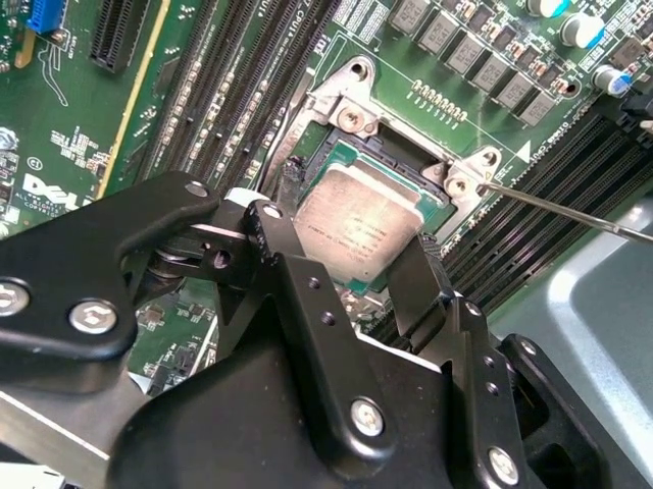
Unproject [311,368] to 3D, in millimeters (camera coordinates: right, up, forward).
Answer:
(-2, -21, 68)

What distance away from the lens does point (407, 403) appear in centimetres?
7.8

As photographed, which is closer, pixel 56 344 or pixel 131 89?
pixel 56 344

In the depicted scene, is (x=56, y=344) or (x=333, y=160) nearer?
(x=56, y=344)

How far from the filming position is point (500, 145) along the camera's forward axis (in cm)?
14.1

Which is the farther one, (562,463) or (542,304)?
(542,304)

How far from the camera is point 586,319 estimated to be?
0.16 meters

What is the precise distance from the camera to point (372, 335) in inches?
7.77

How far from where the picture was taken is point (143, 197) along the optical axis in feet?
0.30

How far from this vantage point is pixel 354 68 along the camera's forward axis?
0.13 m

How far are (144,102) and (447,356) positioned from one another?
0.10m

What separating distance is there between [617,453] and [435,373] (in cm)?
4.4

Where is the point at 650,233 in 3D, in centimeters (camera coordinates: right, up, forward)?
(12.4, 0.3, 15.2)

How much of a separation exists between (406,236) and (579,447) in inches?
3.31

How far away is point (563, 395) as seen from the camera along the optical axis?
100 mm

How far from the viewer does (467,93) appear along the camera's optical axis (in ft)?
0.43

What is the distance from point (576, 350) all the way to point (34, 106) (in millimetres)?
214

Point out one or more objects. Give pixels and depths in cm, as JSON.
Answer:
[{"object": "cpu", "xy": [360, 219], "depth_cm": 15.0}, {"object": "thin locking lever", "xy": [569, 212], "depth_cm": 11.1}]
